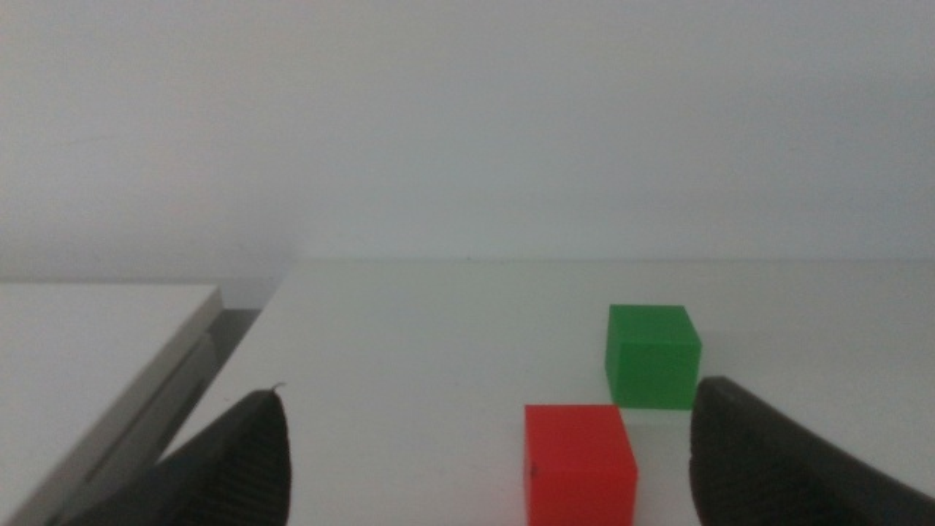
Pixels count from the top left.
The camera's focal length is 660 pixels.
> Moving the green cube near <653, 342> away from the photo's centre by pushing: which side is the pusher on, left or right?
left
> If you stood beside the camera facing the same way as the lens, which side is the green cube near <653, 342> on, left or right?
right
